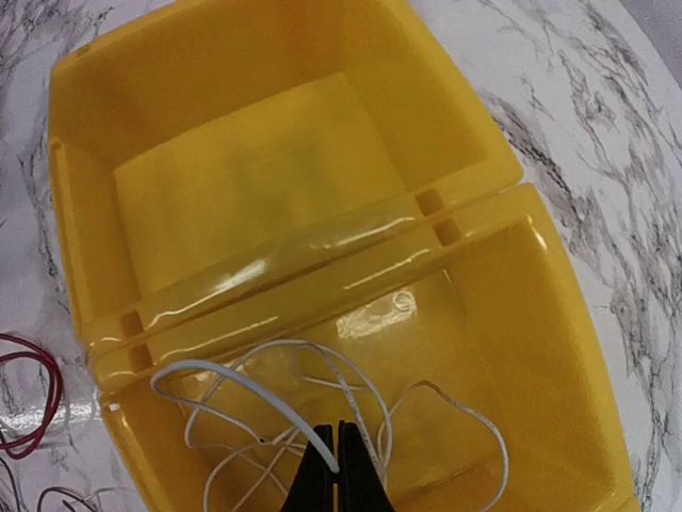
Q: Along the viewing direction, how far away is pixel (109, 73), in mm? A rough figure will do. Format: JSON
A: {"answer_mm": 121}
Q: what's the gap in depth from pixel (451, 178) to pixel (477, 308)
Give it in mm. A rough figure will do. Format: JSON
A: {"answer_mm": 49}
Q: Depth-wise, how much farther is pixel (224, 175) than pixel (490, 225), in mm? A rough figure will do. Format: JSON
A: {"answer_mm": 83}
